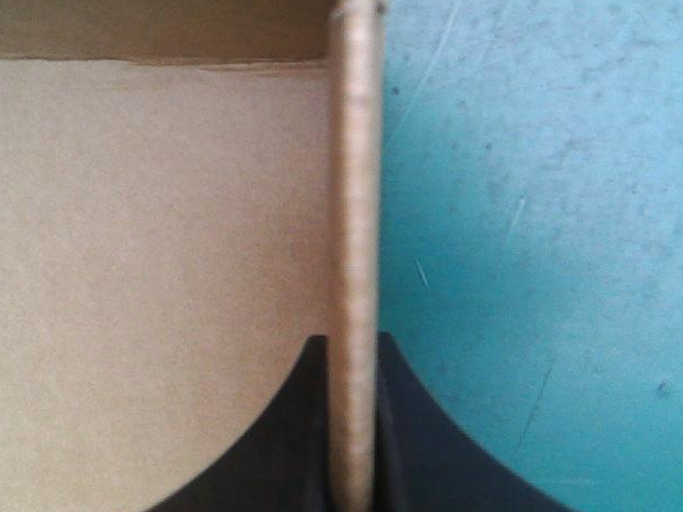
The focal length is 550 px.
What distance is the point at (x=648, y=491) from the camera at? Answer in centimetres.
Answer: 17.0 cm.
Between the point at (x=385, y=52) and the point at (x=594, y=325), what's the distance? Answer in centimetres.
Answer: 10.0 cm.
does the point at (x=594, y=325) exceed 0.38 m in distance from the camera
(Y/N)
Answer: N.
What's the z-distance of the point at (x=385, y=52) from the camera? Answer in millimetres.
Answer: 156 mm.
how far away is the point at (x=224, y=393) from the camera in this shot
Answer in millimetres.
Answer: 186 mm.
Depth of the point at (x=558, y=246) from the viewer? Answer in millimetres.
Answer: 159 mm.
